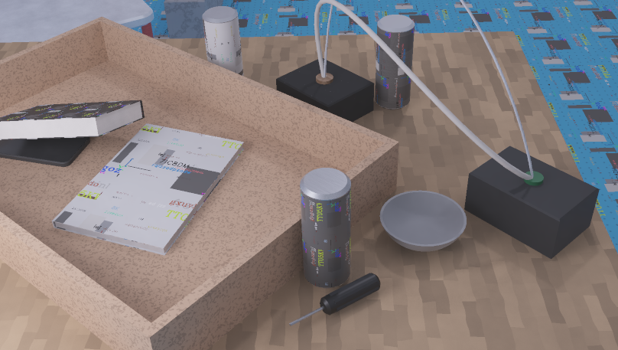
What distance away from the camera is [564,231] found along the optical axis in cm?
83.9

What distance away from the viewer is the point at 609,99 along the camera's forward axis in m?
2.421

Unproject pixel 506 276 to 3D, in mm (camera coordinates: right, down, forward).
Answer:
(222, 114, 832)

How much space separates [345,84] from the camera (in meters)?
1.081

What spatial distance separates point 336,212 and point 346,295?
96 millimetres

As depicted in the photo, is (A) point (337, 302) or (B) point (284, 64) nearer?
(A) point (337, 302)

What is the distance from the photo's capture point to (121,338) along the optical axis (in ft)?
2.397

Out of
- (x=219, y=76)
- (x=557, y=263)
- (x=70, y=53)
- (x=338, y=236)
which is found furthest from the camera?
(x=70, y=53)

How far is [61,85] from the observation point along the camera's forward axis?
1.198 m

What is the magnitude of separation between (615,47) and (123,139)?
2.178 metres

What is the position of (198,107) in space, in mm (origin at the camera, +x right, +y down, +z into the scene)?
(-169, -103, 1132)

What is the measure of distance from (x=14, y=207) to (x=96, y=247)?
5.87 inches

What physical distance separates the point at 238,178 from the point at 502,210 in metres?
0.343

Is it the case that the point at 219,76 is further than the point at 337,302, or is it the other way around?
the point at 219,76

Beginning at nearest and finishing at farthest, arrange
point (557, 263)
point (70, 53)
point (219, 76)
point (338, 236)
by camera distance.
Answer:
point (338, 236), point (557, 263), point (219, 76), point (70, 53)

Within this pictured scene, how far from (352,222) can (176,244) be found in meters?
0.214

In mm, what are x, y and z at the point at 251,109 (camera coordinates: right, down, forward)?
(-83, -94, 1065)

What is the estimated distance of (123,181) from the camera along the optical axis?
0.968 meters

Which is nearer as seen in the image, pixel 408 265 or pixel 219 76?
pixel 408 265

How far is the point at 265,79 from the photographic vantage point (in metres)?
1.201

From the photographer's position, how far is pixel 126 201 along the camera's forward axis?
0.936 m

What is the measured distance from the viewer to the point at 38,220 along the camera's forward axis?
36.52 inches

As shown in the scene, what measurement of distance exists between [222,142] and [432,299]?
38.8 cm
